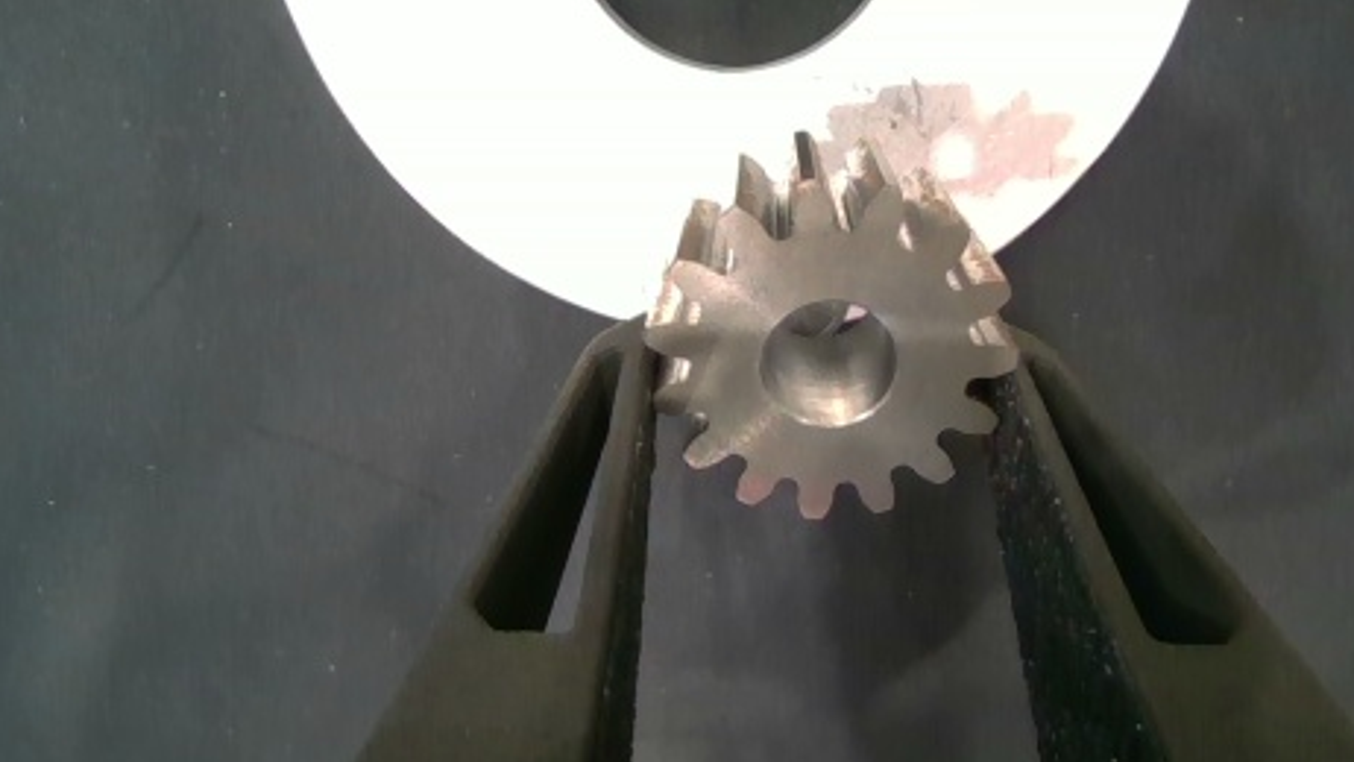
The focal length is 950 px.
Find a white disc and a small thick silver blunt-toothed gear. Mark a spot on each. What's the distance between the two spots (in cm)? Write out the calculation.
White disc: pixel (555, 136), depth ~ 15.0 cm
Small thick silver blunt-toothed gear: pixel (825, 326), depth ~ 11.9 cm
Difference in the image plane ~ 5.1 cm
Depth difference = 15.0 - 11.9 = 3.1 cm
Straight-line distance = sqrt(difference in the image plane**2 + depth difference**2) = sqrt(5.1**2 + 3.1**2) = 6.0 cm
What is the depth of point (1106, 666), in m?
0.078
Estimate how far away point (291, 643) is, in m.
0.203
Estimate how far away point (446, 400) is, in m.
0.179
